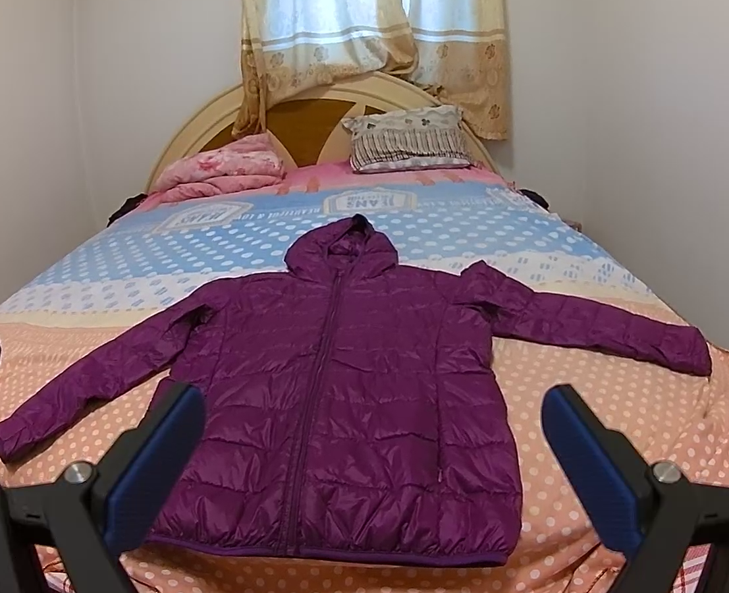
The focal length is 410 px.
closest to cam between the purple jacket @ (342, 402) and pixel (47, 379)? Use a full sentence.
Between the purple jacket @ (342, 402) and pixel (47, 379), the one that comes first in depth is the purple jacket @ (342, 402).

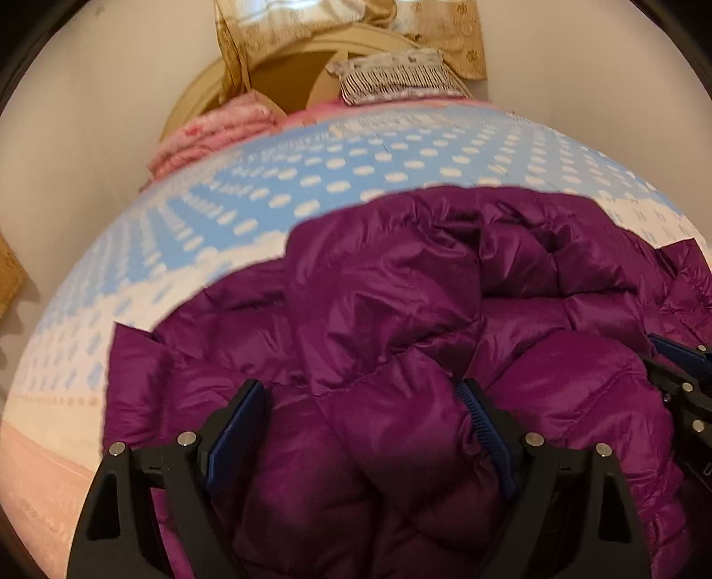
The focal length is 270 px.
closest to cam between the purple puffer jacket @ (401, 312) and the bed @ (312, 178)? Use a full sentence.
Between the purple puffer jacket @ (401, 312) and the bed @ (312, 178), the one that comes first in depth is the purple puffer jacket.

